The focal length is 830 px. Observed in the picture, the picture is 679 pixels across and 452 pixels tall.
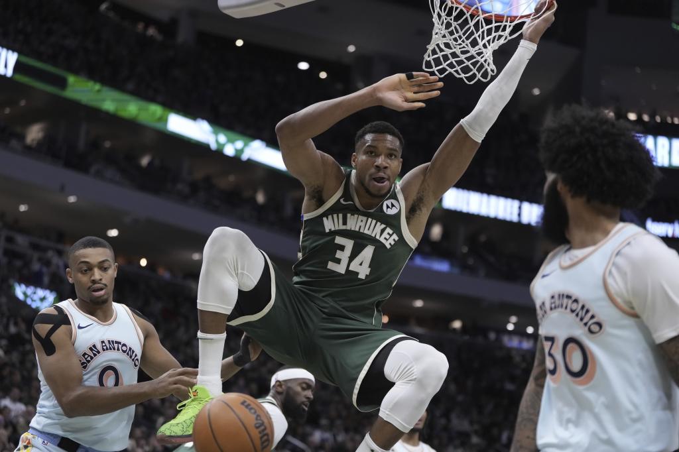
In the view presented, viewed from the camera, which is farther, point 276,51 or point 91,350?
point 276,51

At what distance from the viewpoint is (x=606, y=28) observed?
3031 centimetres

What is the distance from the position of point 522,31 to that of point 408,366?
7.08 ft

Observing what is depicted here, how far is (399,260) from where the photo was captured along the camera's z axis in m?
4.95

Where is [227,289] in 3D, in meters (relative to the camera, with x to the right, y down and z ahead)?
(-0.59, 0.33, 4.36)

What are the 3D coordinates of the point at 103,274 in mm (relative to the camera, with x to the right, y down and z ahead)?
(-1482, 306, 5223)

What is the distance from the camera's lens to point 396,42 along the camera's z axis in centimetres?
3050

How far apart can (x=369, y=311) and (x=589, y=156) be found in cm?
219

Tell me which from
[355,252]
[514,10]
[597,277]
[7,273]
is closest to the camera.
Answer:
[597,277]

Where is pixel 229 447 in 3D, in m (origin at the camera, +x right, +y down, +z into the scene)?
(-0.48, 0.97, 3.64)

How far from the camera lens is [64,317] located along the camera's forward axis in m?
5.14

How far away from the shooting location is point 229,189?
94.3ft

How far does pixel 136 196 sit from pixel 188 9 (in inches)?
388

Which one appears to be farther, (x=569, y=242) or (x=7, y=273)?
(x=7, y=273)

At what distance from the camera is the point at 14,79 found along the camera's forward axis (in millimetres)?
21047

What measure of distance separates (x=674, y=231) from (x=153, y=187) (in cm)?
1822

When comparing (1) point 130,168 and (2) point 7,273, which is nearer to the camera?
(2) point 7,273

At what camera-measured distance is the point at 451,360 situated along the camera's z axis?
26.7m

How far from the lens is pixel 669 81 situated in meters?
30.5

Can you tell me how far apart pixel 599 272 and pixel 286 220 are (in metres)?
22.9

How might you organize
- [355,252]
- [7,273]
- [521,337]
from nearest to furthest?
[355,252], [7,273], [521,337]

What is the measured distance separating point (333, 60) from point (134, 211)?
42.8ft

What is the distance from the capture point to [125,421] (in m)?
5.26
